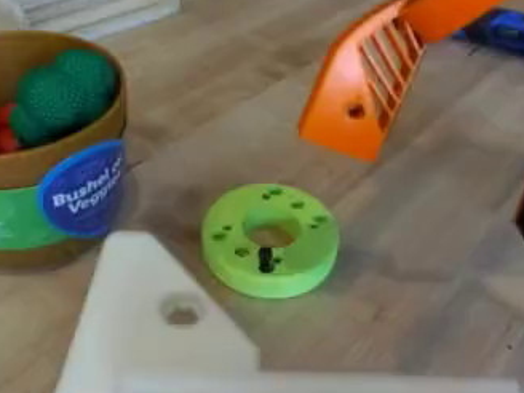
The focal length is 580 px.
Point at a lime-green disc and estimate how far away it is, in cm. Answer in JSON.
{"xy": [280, 270], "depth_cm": 35.6}
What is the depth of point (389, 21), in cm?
26.6
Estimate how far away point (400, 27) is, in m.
0.268
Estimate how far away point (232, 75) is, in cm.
56.7
